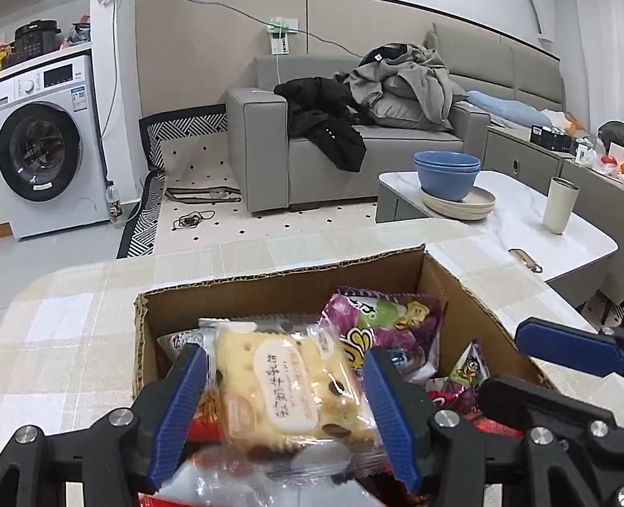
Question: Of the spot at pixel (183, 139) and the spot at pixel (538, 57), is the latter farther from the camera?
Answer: Yes.

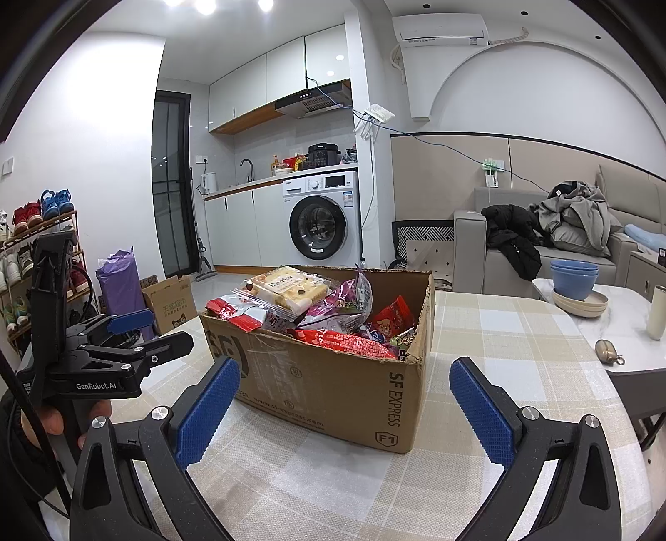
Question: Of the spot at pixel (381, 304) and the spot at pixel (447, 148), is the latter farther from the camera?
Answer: Yes.

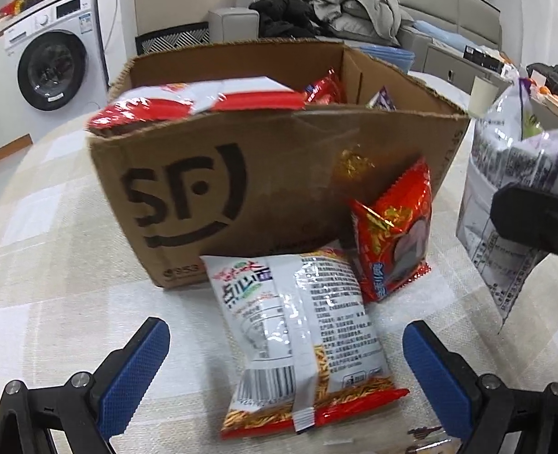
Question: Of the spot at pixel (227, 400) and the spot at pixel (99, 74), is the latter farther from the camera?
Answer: Yes.

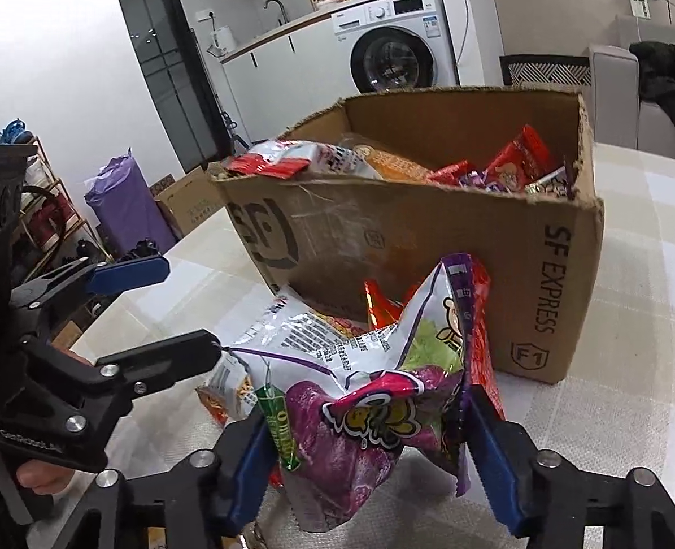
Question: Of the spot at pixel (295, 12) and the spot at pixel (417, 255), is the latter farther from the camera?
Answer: No.

